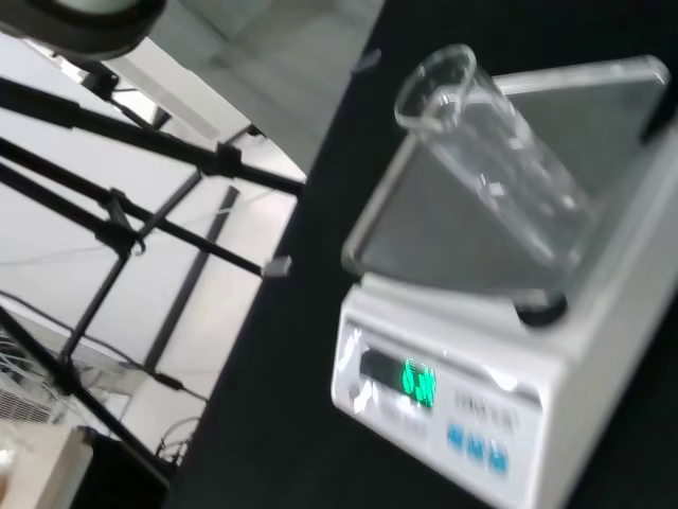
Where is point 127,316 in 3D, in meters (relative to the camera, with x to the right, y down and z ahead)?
(-0.882, 0.251, 2.678)

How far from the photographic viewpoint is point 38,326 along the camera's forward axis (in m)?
2.381

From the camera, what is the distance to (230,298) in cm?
256.3

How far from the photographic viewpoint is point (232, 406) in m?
0.610

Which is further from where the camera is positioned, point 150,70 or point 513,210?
point 150,70

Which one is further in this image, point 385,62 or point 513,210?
point 385,62

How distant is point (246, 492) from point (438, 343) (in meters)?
0.245

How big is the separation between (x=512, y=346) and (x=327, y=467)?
200 millimetres

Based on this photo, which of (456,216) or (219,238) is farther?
(219,238)

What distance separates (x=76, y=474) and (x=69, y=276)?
4.602 feet

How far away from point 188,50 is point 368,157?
36.41 inches

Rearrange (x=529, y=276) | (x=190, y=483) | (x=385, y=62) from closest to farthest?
(x=529, y=276), (x=190, y=483), (x=385, y=62)

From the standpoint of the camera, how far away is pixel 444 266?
0.389m

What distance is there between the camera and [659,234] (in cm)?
33.6

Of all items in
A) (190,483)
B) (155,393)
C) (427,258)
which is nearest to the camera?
(427,258)

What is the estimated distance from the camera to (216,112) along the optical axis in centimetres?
307.1

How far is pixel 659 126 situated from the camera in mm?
340

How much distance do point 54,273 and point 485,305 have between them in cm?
234.4

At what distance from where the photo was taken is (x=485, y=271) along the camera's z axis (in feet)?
1.193

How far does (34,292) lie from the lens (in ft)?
7.804

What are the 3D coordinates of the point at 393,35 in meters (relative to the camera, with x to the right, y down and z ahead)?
(0.061, -0.260, 0.767)

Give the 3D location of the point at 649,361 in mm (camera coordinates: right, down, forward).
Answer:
(166, 57, 352)

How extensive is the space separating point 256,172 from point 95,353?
7.023 feet
